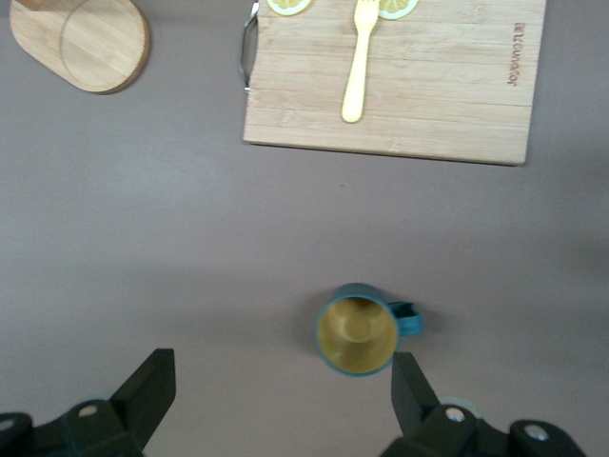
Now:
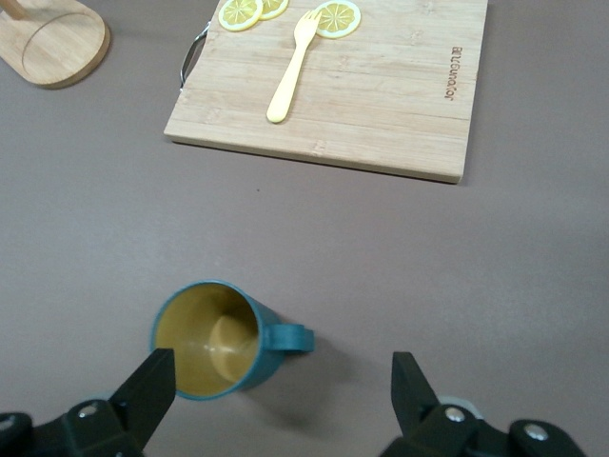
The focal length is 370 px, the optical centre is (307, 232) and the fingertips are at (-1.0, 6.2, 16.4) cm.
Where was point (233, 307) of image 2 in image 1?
[351, 298]
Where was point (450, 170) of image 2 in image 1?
[514, 158]
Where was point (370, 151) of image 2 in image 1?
[443, 145]
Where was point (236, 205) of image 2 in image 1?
[325, 201]
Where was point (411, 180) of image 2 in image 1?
[478, 165]
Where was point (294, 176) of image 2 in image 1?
[372, 169]
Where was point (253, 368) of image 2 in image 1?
[396, 352]
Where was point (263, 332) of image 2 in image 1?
[396, 326]
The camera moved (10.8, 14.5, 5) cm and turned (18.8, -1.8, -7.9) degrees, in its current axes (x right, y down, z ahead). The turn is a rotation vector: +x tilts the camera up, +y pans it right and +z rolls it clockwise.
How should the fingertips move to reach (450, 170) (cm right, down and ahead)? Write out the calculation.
Same point in image 1: (514, 158)
Lens distortion: small
Without the rotation = (514, 158) rotated by (-18.8, 1.8, 7.9) degrees = (530, 311)
Disparity in y = 311 − 170 = 141 px
Pixels from centre = 311 − 232 = 79 px
Depth = (focal length × move down − pixels from centre × move ahead) / disparity = (370 × 14.5 − 79 × 5) / 141 = (5365 − 395) / 141 = 4970 / 141 = 35.2 cm
Right of the camera = (x − centre x) × depth / focal length = (450 − 307) × 35.2 / 370 = 13.6 cm
Down from the camera = (y − centre y) × depth / focal length = (170 − 232) × 35.2 / 370 = -5.9 cm
Offset = (right, down, depth) − fingertips = (13.6, -5.9, 35.2) − (-1.0, 6.2, 16.4) = (14.6, -12.1, 18.8) cm
If I closed now, would that point be between the fingertips? no
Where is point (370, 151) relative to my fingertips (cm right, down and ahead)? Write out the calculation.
Same point in image 1: (443, 145)
Lens distortion: small
Without the rotation = (443, 145) rotated by (-18.8, 1.8, 7.9) degrees = (457, 288)
Disparity in y = 288 − 151 = 137 px
Pixels from centre = 288 − 232 = 56 px
Depth = (focal length × move down − pixels from centre × move ahead) / disparity = (370 × 14.5 − 56 × 5) / 137 = (5365 − 280) / 137 = 5085 / 137 = 37.1 cm
Right of the camera = (x − centre x) × depth / focal length = (370 − 307) × 37.1 / 370 = 6.3 cm
Down from the camera = (y − centre y) × depth / focal length = (151 − 232) × 37.1 / 370 = -8.1 cm
Offset = (right, down, depth) − fingertips = (6.3, -8.1, 37.1) − (-1.0, 6.2, 16.4) = (7.3, -14.3, 20.7) cm
If I closed now, would that point be between the fingertips? no
